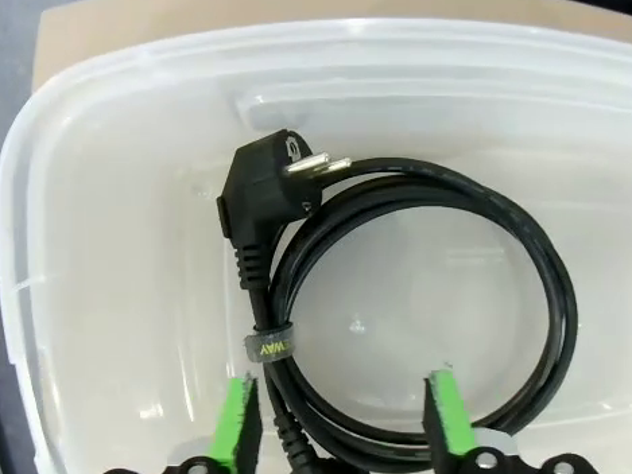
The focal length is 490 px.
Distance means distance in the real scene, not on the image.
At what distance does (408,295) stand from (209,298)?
0.098 metres

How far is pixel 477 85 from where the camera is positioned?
14.8 cm

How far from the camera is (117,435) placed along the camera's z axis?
6.91 inches

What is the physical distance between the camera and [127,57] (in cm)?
12.2

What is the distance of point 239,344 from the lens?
0.787 feet

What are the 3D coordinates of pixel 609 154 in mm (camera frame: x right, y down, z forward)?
(145, -44, 210)

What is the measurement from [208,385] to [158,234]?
83mm

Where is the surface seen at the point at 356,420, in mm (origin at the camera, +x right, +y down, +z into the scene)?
(21, 96, 241)

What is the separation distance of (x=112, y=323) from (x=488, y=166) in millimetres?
180

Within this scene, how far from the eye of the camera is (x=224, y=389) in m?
0.240

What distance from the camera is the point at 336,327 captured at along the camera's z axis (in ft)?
0.776

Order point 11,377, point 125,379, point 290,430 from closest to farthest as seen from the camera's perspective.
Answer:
point 125,379 < point 290,430 < point 11,377

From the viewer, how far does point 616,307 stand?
227 millimetres

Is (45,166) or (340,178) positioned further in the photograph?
(340,178)

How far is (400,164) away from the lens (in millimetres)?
204

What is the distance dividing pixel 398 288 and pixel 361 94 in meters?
0.106

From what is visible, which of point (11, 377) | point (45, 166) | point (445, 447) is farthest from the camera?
point (11, 377)

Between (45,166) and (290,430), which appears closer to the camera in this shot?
(45,166)

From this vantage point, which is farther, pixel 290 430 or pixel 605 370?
pixel 605 370

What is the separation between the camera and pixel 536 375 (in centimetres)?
20.6

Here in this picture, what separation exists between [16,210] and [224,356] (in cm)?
13.9

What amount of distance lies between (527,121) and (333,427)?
16.4 centimetres

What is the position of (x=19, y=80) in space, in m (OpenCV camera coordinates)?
(-0.822, -0.449, 1.138)
